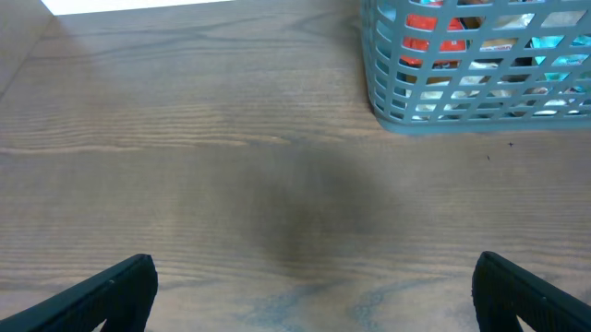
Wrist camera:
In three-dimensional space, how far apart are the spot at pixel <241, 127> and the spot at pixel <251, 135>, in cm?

2.2 cm

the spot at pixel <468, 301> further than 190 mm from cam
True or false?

True

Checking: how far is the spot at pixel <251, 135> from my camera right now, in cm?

43.4 cm

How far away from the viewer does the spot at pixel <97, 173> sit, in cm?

42.5 cm

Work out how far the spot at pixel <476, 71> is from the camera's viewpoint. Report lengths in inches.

11.1 in

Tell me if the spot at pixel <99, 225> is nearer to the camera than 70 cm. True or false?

True

